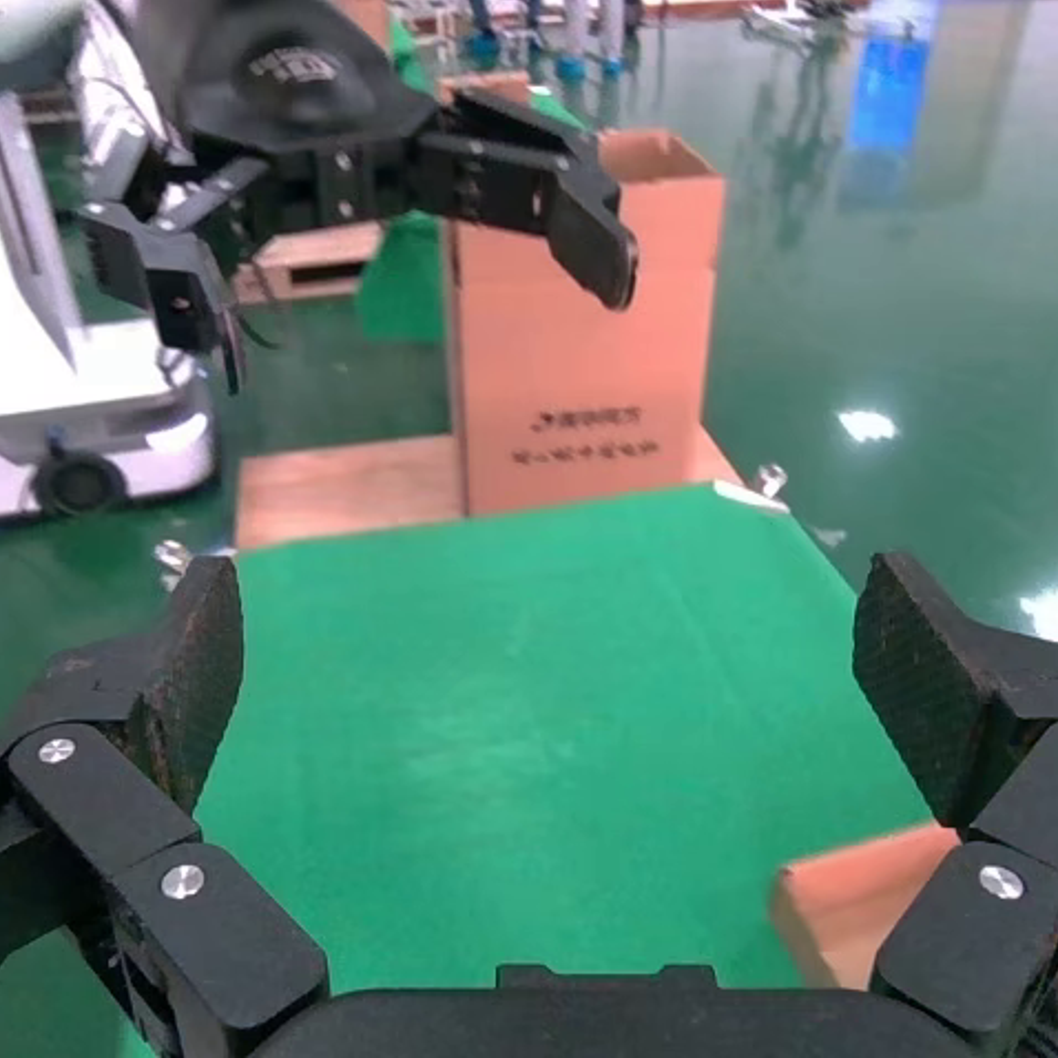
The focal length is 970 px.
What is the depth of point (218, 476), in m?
2.10
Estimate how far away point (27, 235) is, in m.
1.86
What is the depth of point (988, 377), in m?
2.18
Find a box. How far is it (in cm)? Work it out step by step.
Location: (574, 372)
Endpoints: (447, 330), (712, 312)
Size in the image = √((712 − 447)² + (330 − 312)²) = 266 px
Actual size ≈ 37.8 cm
Depth = focal length × actual size ÷ size in the image = 970 × 37.8 ÷ 266 = 137.8 cm
